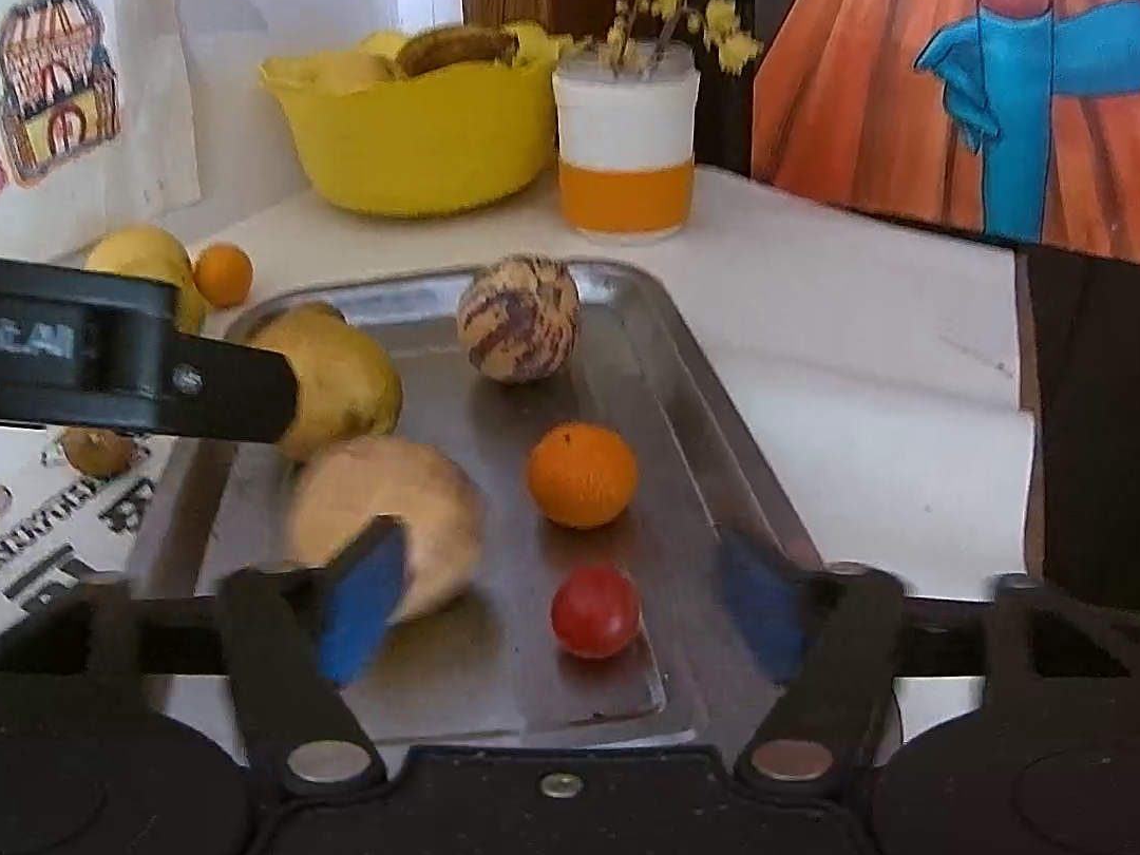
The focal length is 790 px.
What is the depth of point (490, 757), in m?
0.06
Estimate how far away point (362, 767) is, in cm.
5.4
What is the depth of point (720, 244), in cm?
44.6
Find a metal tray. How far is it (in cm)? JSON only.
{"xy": [691, 377], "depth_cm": 29.4}
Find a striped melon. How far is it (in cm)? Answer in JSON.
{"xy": [378, 481], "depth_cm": 18.6}
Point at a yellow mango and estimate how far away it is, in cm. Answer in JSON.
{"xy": [340, 379], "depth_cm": 25.0}
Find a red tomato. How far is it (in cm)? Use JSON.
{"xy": [596, 611], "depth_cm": 19.5}
